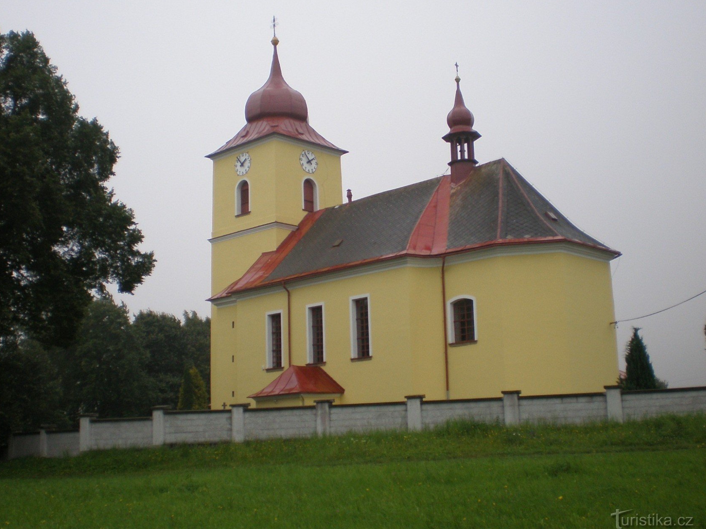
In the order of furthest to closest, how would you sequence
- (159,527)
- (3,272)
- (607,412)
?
1. (3,272)
2. (607,412)
3. (159,527)

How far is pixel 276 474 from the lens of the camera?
51.3 ft

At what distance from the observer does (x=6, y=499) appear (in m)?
15.2

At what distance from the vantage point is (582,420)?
19881mm

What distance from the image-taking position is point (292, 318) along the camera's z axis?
29.8 meters

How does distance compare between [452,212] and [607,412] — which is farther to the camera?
[452,212]

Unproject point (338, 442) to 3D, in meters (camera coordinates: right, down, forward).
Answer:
(-0.34, 4.24, 19.80)

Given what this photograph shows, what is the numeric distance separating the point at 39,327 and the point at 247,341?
9.03 metres

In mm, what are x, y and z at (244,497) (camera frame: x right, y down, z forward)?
(-1723, 3685, 13136)

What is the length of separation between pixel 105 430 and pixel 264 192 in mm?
14517

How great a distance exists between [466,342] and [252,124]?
16173mm

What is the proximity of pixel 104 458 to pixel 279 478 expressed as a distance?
8.83 m

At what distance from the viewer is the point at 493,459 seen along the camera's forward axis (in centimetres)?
1544

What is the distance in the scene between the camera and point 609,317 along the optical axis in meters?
25.7

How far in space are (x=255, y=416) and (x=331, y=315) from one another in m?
7.16

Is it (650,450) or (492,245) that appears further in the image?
(492,245)

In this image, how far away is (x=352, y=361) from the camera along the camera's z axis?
2716 centimetres

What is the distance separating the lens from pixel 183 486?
1468cm

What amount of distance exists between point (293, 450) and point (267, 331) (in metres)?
11.3

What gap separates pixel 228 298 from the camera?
1344 inches

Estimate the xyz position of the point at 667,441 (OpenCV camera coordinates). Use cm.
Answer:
(655, 368, 1731)

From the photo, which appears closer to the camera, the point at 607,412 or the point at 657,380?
the point at 607,412

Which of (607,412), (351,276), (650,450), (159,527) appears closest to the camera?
(159,527)
